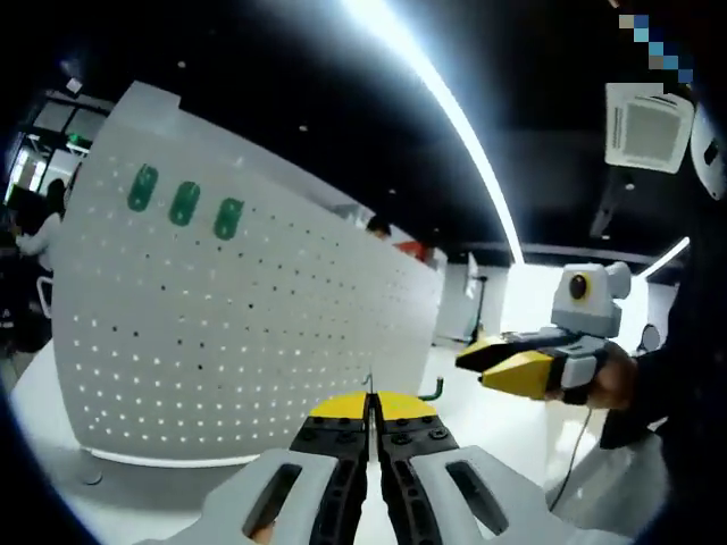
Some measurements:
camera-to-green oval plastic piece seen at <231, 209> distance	217 mm
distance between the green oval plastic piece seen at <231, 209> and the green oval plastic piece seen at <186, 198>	52 mm
